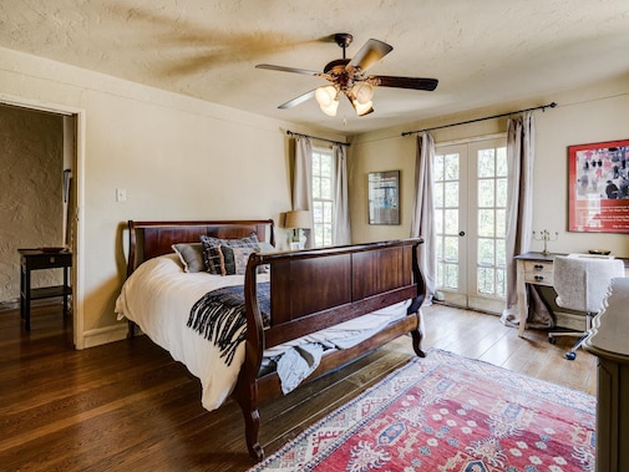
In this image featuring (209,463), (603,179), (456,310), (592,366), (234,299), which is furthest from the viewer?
(456,310)

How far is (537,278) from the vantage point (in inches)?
126

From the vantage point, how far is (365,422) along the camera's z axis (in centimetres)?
202

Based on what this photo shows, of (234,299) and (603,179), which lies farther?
(603,179)

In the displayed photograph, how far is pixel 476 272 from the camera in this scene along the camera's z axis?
4189mm

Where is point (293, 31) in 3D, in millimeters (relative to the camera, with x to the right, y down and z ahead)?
(-142, -1432, 2353)

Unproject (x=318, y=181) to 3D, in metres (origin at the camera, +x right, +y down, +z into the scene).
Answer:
(0.07, -0.83, 5.10)

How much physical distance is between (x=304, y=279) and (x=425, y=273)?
289 centimetres

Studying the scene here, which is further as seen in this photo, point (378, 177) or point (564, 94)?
point (378, 177)

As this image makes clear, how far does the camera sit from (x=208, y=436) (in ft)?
6.42

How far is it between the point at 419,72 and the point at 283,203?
2407mm

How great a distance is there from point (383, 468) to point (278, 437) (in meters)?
0.59

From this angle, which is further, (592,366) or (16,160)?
(16,160)

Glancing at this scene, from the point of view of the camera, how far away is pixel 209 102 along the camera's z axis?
391 centimetres

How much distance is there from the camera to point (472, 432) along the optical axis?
1.90m

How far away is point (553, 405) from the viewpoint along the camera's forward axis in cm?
211

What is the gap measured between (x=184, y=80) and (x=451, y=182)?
3310mm

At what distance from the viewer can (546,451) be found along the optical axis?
5.66ft

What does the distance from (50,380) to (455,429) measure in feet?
9.28

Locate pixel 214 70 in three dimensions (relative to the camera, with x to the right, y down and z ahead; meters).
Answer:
(-0.88, -1.49, 3.05)

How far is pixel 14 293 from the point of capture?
4.64 m

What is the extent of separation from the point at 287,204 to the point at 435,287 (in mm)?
2304

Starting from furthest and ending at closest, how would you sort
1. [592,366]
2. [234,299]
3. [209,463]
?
[592,366]
[234,299]
[209,463]
